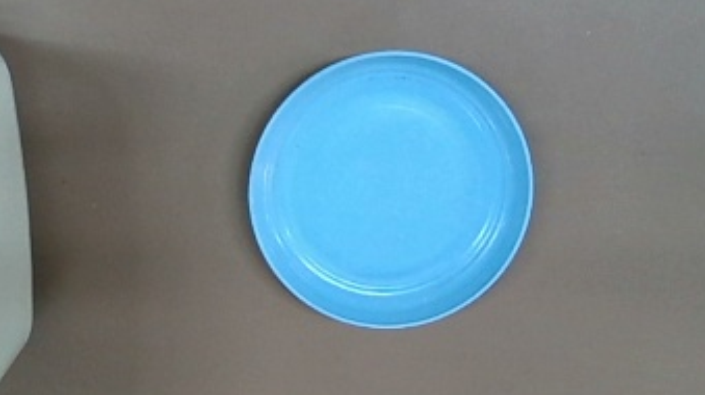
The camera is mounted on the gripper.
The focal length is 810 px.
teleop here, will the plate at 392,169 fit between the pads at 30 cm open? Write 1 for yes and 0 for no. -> 1
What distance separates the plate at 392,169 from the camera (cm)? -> Approx. 57.6 cm
